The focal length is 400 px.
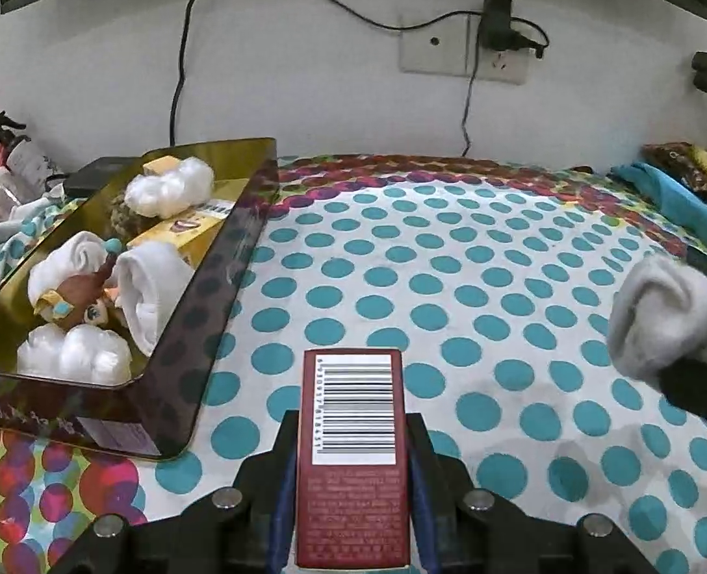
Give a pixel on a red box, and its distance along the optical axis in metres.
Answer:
(351, 452), 0.095 metres

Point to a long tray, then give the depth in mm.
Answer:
(203, 336), 200 mm

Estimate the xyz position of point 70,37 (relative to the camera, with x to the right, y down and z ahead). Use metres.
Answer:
(-0.398, -0.366, 0.375)

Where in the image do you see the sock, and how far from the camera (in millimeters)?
(665, 315), 96 millimeters

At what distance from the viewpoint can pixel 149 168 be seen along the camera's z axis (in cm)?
34.0

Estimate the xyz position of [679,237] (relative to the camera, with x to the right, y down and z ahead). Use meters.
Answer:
(0.396, -0.068, 0.364)

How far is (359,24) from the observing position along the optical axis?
16.30 inches

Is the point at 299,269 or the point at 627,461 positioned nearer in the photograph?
the point at 627,461

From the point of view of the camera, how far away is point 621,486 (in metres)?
0.14

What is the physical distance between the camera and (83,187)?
0.41 metres

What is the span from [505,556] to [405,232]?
0.983 ft

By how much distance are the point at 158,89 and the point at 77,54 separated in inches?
6.02

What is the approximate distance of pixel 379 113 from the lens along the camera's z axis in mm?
484

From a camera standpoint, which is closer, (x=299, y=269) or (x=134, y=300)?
(x=134, y=300)

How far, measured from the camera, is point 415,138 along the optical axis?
0.51 m

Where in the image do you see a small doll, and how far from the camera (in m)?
[77, 302], 0.193 m

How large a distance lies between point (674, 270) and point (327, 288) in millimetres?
214

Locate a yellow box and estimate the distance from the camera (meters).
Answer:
(182,230), 0.270 meters

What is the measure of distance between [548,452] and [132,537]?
0.587 ft

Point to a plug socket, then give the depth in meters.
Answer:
(462,56), 0.432 meters

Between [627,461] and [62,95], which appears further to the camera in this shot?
[62,95]

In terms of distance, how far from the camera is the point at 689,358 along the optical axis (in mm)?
97

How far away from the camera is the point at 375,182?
1.418ft
